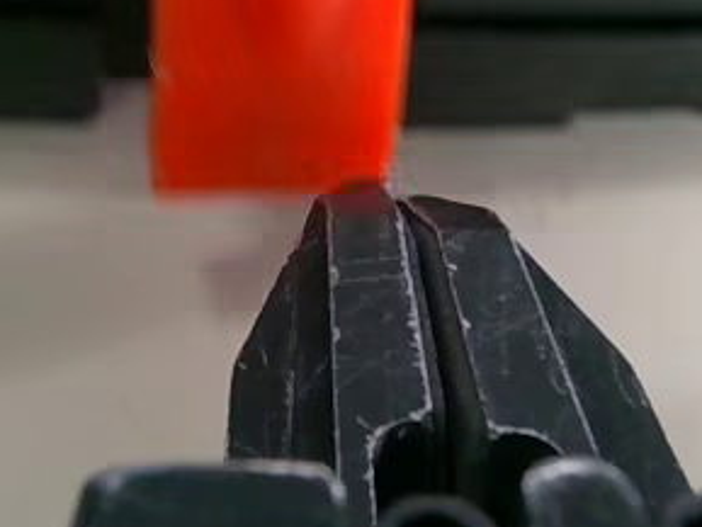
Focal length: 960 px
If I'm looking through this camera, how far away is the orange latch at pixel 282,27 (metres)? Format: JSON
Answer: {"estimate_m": 0.108}
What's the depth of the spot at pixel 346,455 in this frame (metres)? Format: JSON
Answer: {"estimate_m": 0.066}
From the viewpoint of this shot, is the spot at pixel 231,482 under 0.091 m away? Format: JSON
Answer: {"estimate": true}
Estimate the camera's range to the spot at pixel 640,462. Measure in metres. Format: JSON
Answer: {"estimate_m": 0.067}
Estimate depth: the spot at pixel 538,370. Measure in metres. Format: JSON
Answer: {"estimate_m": 0.073}
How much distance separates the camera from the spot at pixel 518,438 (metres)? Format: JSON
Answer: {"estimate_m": 0.068}
